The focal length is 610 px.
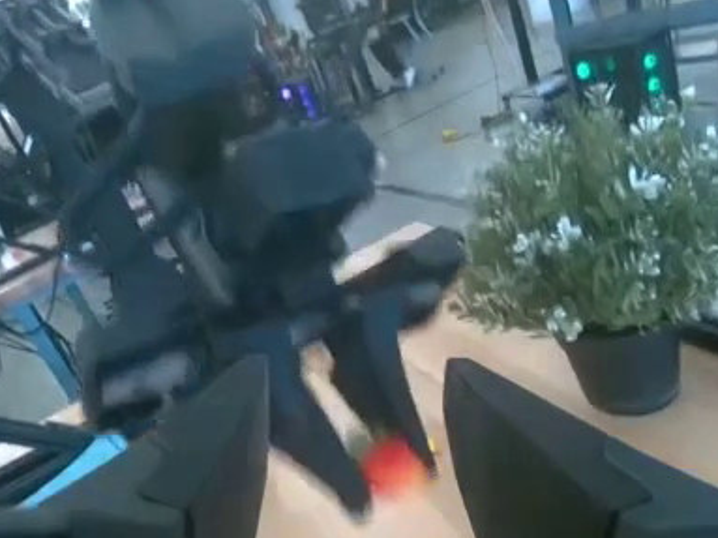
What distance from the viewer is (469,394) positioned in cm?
9.4

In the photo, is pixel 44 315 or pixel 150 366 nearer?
pixel 150 366

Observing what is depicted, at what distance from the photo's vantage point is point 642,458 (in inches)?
2.83

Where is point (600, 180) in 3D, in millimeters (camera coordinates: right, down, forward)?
(141, -52, 372)

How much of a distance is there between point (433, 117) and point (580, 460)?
467.0cm

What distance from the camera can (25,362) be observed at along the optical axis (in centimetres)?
189.4

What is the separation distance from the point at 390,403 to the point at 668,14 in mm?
3754

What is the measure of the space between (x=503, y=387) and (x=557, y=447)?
19 millimetres

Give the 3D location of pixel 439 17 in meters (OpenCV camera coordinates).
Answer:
(0.568, -1.807, 4.478)

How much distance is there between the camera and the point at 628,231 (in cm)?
37.0

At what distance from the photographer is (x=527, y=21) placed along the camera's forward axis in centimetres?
391.7

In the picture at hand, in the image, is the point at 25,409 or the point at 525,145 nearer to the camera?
the point at 525,145

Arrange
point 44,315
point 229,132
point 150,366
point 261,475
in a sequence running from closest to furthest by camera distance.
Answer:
point 261,475 < point 150,366 < point 229,132 < point 44,315

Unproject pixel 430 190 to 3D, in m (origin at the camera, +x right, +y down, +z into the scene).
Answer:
(0.398, -0.450, 3.543)

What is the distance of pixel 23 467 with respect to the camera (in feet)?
2.11

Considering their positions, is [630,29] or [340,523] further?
[630,29]

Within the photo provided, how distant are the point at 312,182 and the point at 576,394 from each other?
342 millimetres

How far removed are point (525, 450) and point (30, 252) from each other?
220.9cm

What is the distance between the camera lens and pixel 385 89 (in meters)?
4.69

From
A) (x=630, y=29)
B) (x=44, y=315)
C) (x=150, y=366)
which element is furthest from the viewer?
(x=630, y=29)

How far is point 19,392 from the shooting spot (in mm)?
1891

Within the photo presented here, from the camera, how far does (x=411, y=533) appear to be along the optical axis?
1.371ft
